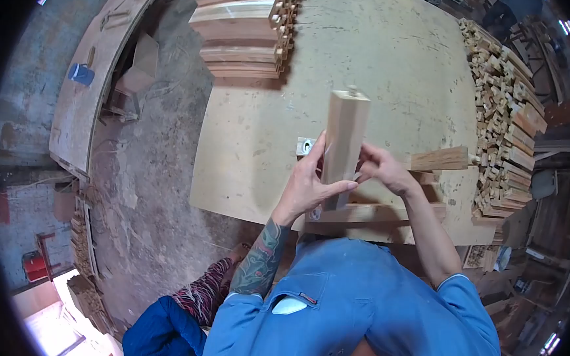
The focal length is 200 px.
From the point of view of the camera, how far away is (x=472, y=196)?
1.670 feet

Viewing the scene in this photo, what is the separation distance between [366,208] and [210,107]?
549mm

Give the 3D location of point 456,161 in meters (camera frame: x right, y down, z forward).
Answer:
(0.336, -0.030, 0.289)

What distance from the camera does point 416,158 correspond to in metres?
0.456

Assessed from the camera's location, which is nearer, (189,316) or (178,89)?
(189,316)

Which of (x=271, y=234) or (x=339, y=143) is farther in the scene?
(x=271, y=234)

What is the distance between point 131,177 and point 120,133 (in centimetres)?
48.2

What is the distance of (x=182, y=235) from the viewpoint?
1.518 m

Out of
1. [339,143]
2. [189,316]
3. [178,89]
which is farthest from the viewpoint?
[178,89]

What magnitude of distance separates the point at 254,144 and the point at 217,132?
0.410 feet

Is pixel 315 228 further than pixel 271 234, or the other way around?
pixel 315 228

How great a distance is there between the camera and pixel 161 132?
1.474 meters

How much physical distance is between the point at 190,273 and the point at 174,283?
32.1 cm

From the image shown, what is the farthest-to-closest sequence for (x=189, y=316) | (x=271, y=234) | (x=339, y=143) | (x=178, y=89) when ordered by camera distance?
(x=178, y=89)
(x=189, y=316)
(x=271, y=234)
(x=339, y=143)

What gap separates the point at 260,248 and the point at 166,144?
1552mm

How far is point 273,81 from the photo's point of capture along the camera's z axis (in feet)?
1.831

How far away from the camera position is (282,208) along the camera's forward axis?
0.331 metres

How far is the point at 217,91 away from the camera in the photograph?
0.579 meters

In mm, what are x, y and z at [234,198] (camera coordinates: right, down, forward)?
(-149, 59, 582)

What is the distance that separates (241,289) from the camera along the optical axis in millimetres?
338

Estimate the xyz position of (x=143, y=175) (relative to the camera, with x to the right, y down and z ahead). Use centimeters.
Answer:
(-129.1, -1.1, 151.1)

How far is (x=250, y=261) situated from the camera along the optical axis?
0.349 m

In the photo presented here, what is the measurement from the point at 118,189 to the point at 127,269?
1.010 m
